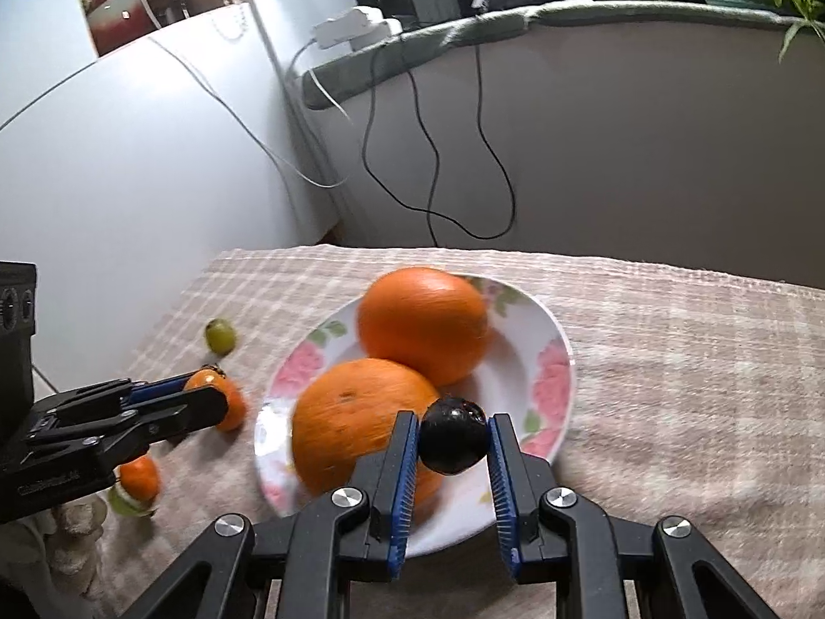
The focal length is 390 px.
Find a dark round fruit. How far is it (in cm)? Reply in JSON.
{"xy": [454, 437], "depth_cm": 11.6}
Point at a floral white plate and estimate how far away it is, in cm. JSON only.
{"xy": [546, 332], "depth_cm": 19.7}
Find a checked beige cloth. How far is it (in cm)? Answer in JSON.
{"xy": [727, 401], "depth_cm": 16.5}
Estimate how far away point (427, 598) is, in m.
0.141
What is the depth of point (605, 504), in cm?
15.1
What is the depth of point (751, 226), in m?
0.418
